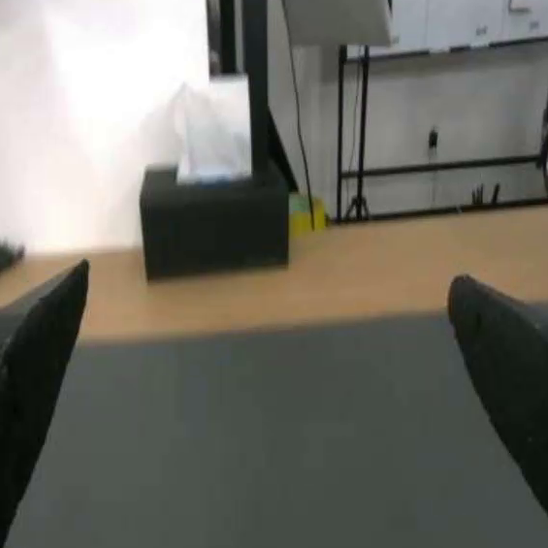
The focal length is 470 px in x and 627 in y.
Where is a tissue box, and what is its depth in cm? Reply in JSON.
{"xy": [229, 225], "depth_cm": 64.1}
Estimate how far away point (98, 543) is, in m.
0.339
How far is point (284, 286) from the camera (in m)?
0.621
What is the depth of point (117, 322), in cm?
57.6
